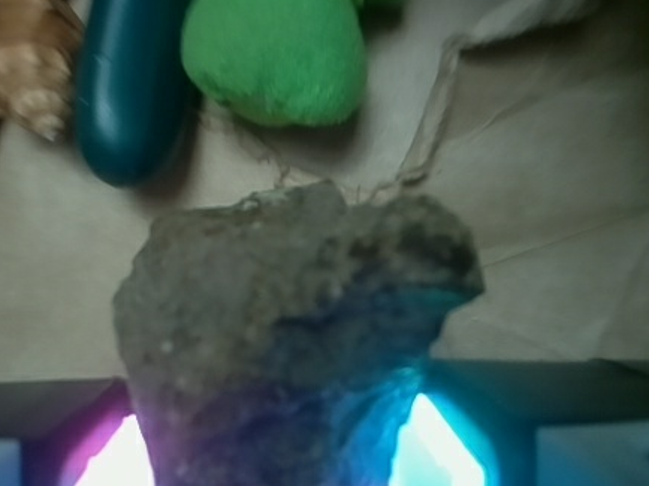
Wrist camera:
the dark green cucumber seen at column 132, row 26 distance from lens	9.7 centimetres
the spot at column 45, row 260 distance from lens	11.9 centimetres
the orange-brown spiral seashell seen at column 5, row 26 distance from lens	9.3 centimetres
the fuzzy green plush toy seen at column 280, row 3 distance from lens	8.5 centimetres
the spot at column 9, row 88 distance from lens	9.5 centimetres
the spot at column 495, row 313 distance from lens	11.0 centimetres
